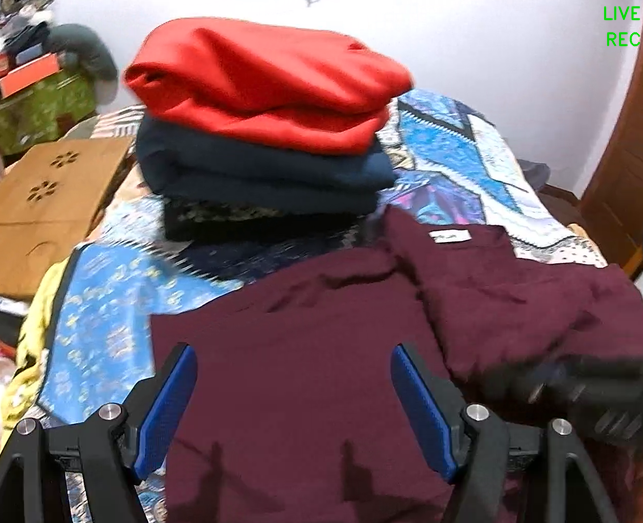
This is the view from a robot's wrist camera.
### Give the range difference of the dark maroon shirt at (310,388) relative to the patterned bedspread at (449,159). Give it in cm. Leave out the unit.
-40.3

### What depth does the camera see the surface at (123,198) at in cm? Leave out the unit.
45.0

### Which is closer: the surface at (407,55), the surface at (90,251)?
surface at (90,251)

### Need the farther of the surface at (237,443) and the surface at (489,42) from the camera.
surface at (489,42)

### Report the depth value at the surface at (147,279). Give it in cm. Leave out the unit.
27.0

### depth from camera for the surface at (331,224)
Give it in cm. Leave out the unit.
35.8

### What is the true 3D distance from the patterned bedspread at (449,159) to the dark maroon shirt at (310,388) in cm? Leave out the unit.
57.6

